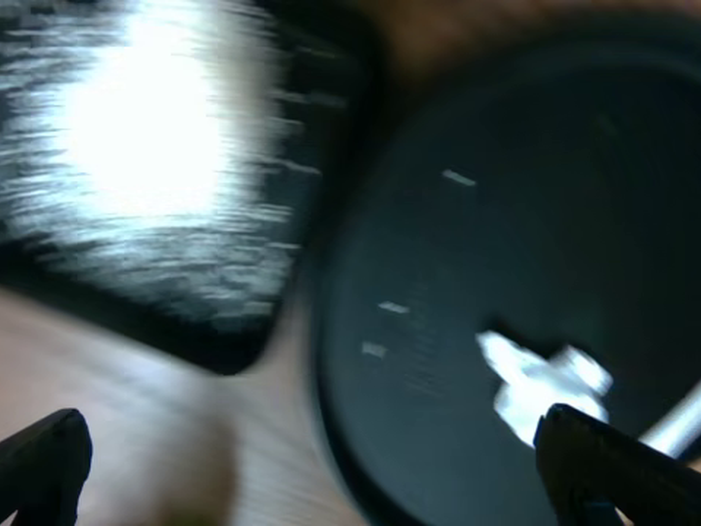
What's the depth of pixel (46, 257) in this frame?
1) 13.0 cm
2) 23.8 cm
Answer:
2
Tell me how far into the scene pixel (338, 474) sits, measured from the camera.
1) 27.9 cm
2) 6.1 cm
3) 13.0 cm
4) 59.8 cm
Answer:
1
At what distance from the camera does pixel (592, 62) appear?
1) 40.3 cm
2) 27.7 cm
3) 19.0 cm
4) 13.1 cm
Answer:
2
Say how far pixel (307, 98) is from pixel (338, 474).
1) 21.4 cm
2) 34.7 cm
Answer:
1
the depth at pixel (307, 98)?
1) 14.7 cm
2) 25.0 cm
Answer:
2
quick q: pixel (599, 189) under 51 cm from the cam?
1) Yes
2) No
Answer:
1
